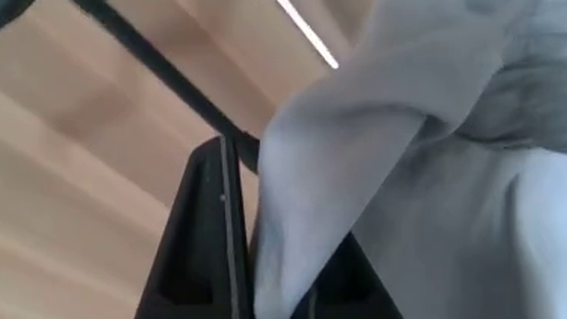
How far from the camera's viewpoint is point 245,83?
87.7 centimetres

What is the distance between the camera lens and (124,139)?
83.7 cm

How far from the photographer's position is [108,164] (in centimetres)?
82.6

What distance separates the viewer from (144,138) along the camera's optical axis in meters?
0.861

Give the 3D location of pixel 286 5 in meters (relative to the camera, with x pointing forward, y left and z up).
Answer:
(0.755, 0.000, 0.231)

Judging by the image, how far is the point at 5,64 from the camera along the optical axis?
66.7 cm

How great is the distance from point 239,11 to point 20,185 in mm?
484

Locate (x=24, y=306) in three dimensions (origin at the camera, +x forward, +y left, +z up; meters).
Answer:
(0.991, 0.563, -0.320)

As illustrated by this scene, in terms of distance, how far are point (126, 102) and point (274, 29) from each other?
273mm

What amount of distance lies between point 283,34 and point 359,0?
0.139 m

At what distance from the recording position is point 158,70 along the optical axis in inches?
18.02

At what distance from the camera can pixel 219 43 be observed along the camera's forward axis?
0.814 m

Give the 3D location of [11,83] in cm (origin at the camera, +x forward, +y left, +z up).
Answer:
(68.0, 40.2, 11.3)

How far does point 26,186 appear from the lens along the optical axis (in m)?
0.824

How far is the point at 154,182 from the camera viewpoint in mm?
906
